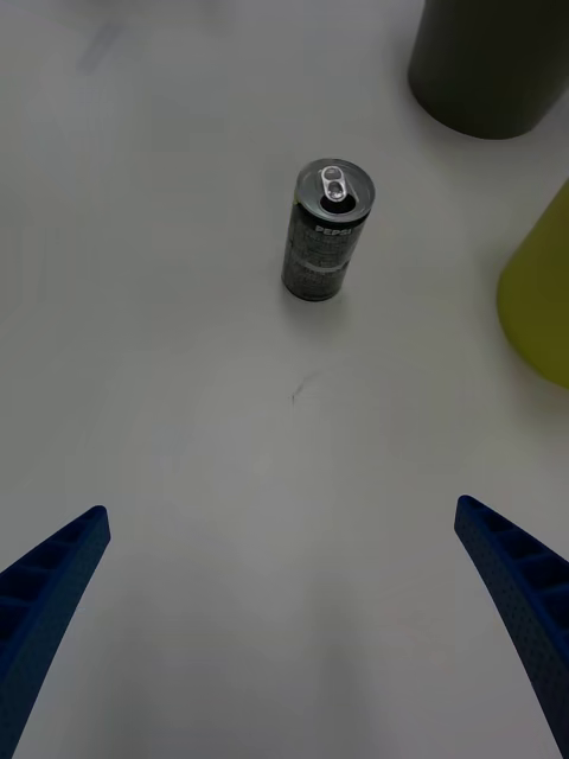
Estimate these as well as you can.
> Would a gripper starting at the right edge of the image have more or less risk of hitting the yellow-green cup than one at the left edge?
more
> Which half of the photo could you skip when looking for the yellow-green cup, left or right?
left
